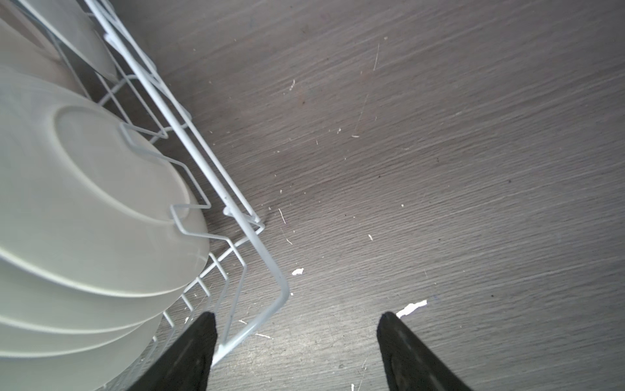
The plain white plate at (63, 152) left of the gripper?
yes
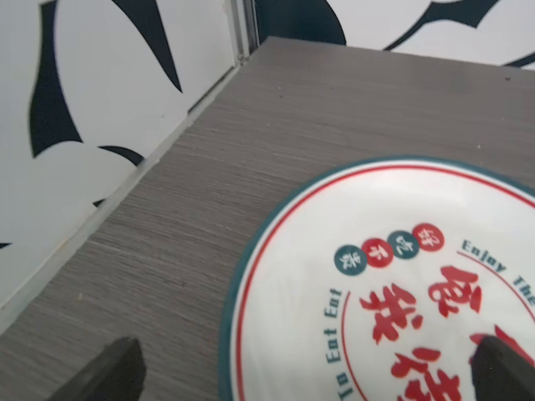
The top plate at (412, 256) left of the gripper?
no
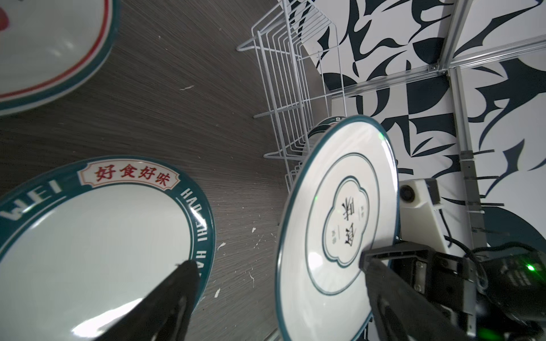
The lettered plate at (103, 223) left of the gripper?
yes
